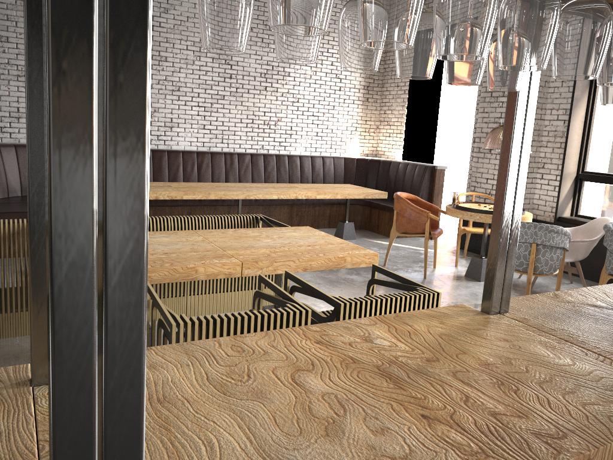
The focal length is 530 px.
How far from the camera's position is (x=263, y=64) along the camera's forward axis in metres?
8.69

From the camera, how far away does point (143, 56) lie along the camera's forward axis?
45 centimetres

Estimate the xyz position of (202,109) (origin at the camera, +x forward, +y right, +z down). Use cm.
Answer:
(833, -163, -172)

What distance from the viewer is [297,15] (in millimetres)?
670

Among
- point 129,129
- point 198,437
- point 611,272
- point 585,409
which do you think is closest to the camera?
point 129,129

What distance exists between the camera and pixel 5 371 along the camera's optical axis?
1050mm

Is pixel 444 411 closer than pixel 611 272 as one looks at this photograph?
Yes

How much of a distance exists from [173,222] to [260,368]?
3714mm

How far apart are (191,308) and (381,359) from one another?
3.29 m

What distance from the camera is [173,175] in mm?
7750

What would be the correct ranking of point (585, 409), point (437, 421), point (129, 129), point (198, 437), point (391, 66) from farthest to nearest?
point (391, 66) → point (585, 409) → point (437, 421) → point (198, 437) → point (129, 129)

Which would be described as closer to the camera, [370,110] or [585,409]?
[585,409]

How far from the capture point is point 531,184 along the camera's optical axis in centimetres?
699

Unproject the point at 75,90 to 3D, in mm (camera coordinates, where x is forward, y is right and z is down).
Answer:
(428, -186, -104)

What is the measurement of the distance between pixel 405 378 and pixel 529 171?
6463mm

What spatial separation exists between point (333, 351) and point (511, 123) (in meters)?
0.82

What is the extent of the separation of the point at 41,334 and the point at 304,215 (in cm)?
745

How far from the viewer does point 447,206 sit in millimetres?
6073

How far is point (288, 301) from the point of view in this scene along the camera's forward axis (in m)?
2.63

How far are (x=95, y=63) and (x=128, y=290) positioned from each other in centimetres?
20

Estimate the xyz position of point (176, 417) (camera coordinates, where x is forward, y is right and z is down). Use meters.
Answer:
(0.93, -0.23, 0.35)

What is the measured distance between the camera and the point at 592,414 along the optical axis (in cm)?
104

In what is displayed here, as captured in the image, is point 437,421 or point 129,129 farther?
point 437,421
